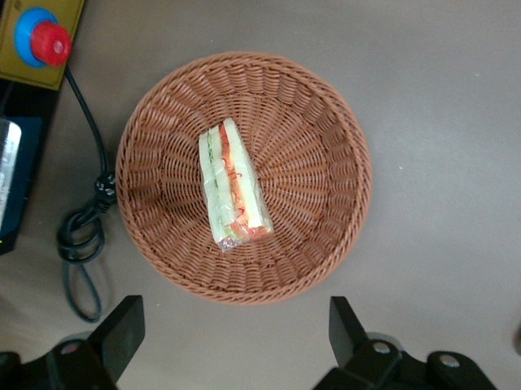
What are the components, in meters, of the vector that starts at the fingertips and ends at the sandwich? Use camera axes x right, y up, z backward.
(-0.018, 0.064, -0.153)
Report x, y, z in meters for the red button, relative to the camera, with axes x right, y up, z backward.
(-0.216, 0.156, -0.313)
